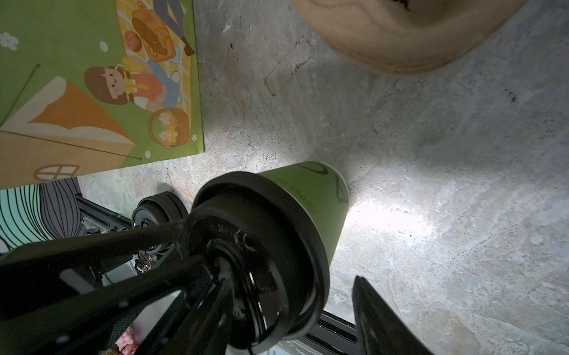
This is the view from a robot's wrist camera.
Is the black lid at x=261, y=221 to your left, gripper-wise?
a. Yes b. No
a
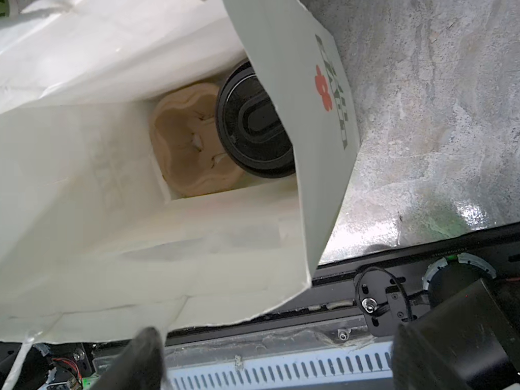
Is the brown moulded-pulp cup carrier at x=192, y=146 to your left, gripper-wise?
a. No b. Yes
b
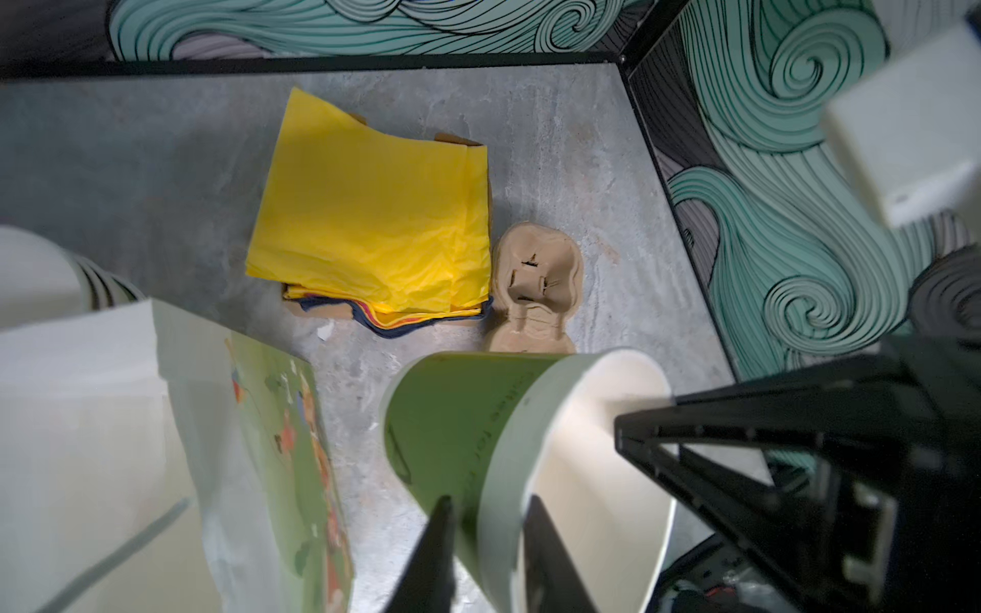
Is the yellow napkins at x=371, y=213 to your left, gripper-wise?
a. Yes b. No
a
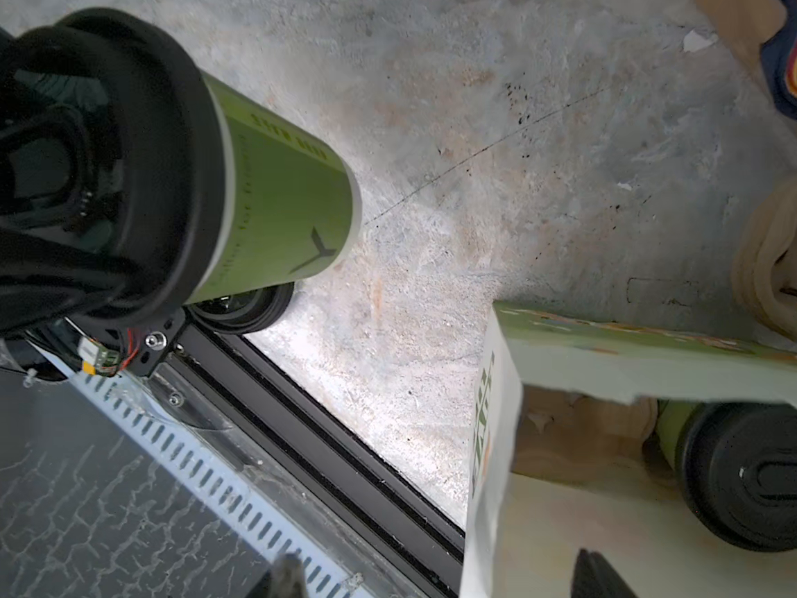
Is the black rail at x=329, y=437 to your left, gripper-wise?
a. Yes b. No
a
